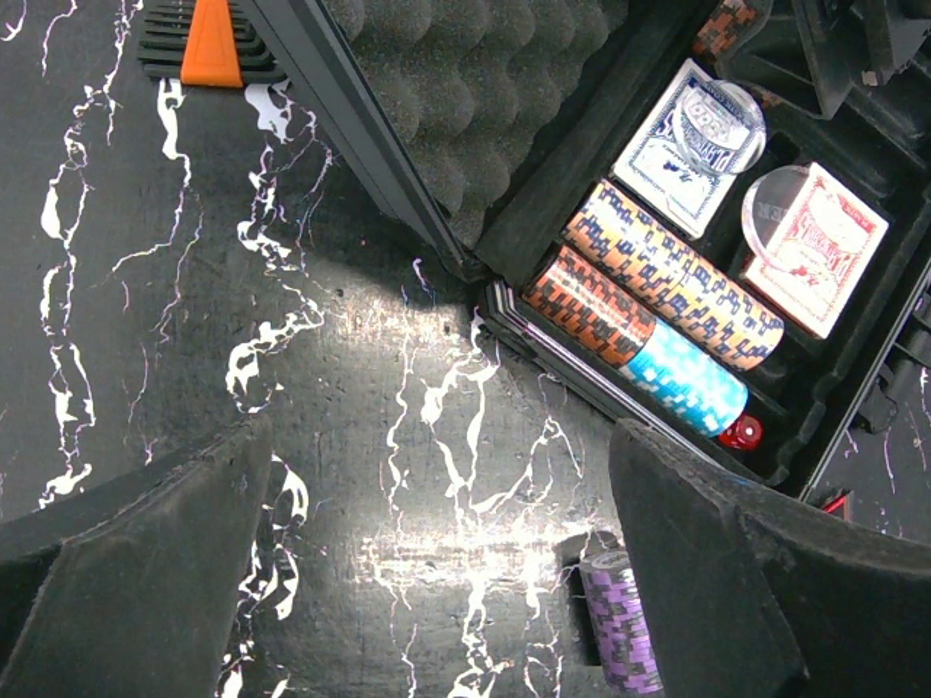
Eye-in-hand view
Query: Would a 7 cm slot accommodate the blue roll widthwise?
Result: Yes.
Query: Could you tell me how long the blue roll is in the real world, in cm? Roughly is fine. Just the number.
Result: 7
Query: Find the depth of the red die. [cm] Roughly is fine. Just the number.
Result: 37
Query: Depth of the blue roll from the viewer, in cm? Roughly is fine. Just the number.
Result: 34
